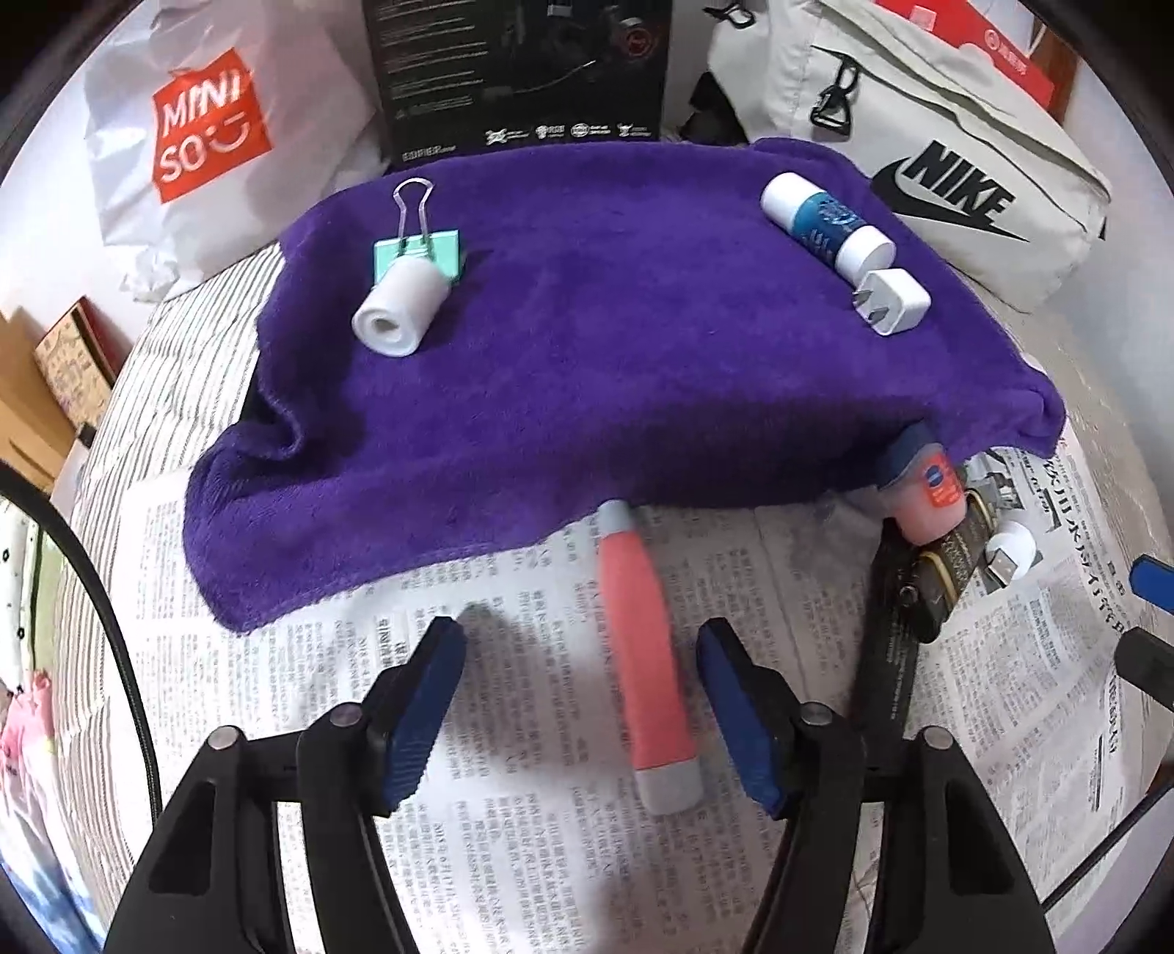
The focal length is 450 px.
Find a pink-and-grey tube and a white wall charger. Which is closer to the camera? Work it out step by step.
Pink-and-grey tube: at (646, 660), depth ≈ 11.0 cm
White wall charger: at (895, 301), depth ≈ 15.4 cm
Comparison: 11.0 < 15.4
Closer to the camera: pink-and-grey tube
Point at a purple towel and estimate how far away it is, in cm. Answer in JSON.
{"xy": [587, 352], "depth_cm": 16.0}
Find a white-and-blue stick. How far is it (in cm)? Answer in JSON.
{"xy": [826, 224], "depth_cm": 17.2}
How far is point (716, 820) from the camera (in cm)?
9.8
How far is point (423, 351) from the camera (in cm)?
16.1
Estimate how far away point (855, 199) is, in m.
0.197
